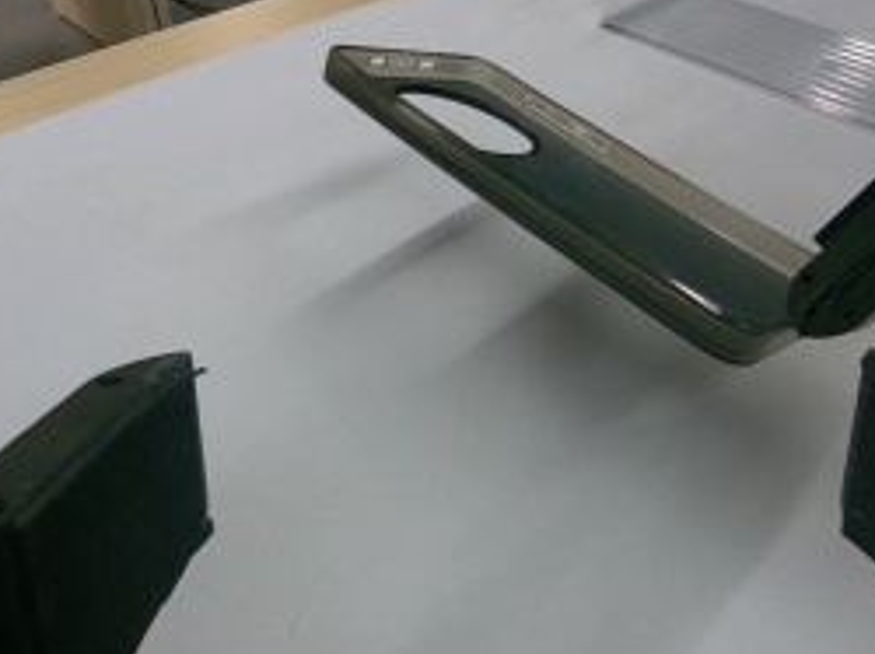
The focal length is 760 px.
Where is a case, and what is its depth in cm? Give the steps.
Location: (565, 197)
Edge pixels: (331, 49), (792, 321)
Span in pixels = √((792 - 331)² + (321 - 49)²) = 535 px
True span ≈ 15.9 cm
Depth = focal length × true span / span in pixels = 760 × 15.9 / 535 = 22.6 cm
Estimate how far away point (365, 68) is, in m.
0.240
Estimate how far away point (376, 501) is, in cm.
21.9
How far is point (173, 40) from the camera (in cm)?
46.5
